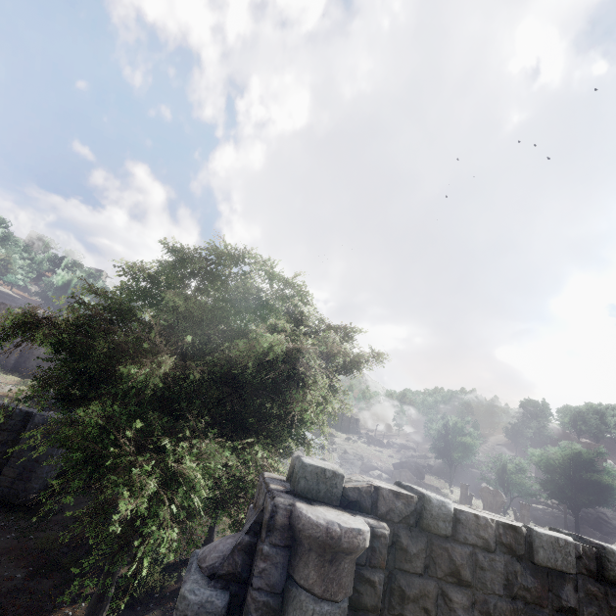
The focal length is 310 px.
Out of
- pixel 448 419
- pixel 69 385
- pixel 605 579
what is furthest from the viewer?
pixel 448 419

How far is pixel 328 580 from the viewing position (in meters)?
2.77

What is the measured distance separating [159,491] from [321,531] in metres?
2.36

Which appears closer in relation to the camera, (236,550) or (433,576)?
(236,550)

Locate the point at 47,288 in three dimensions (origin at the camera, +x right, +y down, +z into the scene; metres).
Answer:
(-56.56, -4.13, 67.96)

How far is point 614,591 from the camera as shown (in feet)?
12.5

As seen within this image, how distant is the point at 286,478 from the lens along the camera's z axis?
13.4 ft

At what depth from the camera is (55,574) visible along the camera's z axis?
9.13m

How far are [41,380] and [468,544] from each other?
391 inches

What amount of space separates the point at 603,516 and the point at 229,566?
71134 millimetres

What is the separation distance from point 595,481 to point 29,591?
6060 cm

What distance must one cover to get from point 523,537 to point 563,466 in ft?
190

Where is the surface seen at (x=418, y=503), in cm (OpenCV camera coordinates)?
(129, 230, 367)

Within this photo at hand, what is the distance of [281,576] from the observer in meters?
2.94

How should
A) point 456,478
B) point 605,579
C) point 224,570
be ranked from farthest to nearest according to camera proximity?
point 456,478
point 605,579
point 224,570

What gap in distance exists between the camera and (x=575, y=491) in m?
43.9

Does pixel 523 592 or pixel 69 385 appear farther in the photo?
pixel 69 385

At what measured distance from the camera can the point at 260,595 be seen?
286 cm

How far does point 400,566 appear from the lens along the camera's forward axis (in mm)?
3437

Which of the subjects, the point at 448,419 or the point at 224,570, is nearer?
the point at 224,570

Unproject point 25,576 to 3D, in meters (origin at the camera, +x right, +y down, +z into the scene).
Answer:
(-7.91, 7.53, 8.77)

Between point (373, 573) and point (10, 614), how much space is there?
10.4 meters

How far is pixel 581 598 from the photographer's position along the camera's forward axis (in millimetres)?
3711
